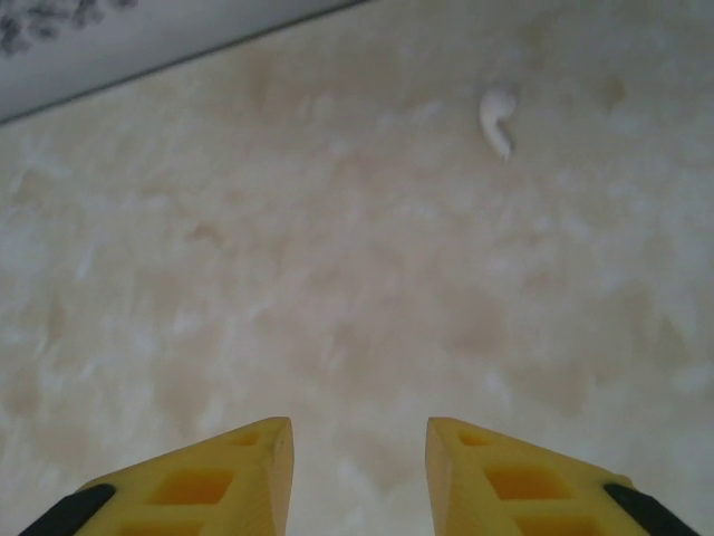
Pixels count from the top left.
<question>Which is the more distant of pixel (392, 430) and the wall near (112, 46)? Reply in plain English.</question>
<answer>The wall near (112, 46) is more distant.</answer>
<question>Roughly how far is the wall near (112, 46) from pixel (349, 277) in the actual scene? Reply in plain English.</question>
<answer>approx 21.8 cm</answer>
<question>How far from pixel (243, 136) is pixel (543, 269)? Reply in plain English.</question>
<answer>I get 18.3 cm.</answer>
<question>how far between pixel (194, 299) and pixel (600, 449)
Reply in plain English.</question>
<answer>I'd say 22.5 cm.</answer>
